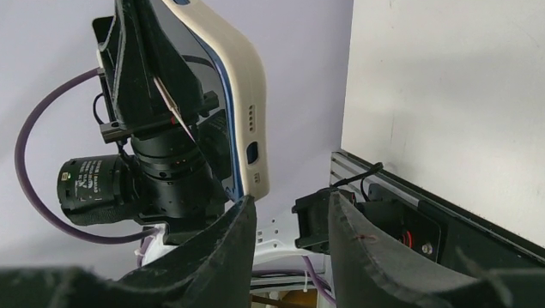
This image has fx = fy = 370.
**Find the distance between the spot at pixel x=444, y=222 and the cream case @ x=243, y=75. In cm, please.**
36.2 centimeters

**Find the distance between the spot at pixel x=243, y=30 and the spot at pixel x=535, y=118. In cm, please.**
53.4 centimeters

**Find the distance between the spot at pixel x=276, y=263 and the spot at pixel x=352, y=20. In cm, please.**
53.3 centimeters

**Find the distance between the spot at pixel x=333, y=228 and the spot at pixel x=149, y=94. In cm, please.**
16.1 centimeters

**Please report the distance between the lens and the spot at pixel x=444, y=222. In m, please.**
0.411 meters

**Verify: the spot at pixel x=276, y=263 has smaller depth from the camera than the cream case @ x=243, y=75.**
No

